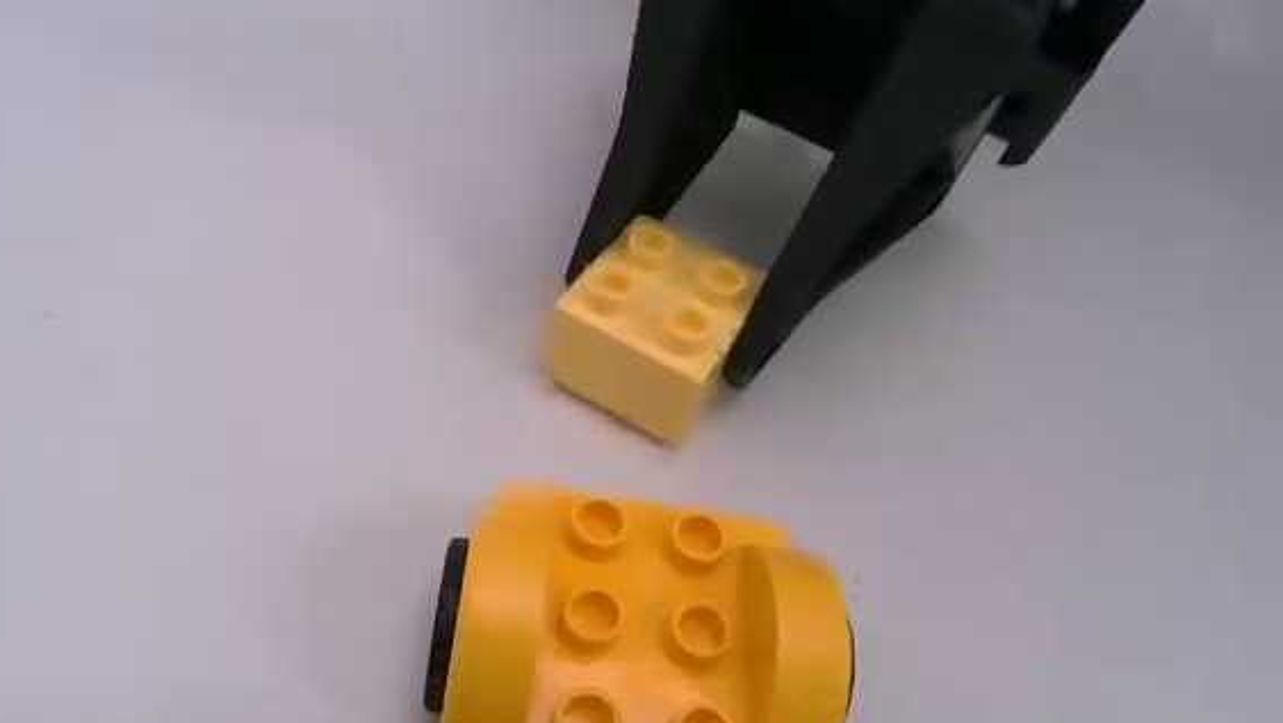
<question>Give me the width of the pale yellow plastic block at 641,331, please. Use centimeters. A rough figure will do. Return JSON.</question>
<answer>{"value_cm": 3}</answer>
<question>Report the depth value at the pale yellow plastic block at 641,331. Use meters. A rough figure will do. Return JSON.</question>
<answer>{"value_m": 0.17}</answer>
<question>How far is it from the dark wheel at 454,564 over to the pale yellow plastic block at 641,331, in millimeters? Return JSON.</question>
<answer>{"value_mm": 64}</answer>
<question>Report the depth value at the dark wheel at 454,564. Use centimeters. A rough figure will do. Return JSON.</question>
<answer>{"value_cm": 13}</answer>
